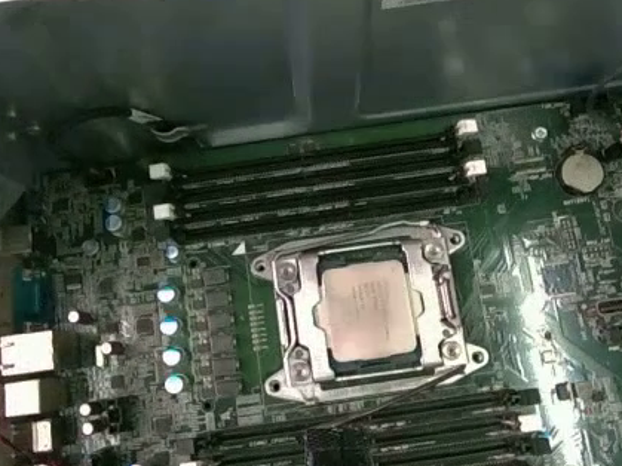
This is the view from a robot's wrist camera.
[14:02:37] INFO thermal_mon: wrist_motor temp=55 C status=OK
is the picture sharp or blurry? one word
Blurry
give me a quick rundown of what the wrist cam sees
A green circuit board sits in a dark metal case, with a processor in a silver socket frame near the middle. Long dark memory slots run above and below the socket. There are pale connectors along the left edge and a round coin cell at the upper right.
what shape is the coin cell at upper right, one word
Round
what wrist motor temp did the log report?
55 C
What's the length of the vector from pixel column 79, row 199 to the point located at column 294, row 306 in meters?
About 0.121 m
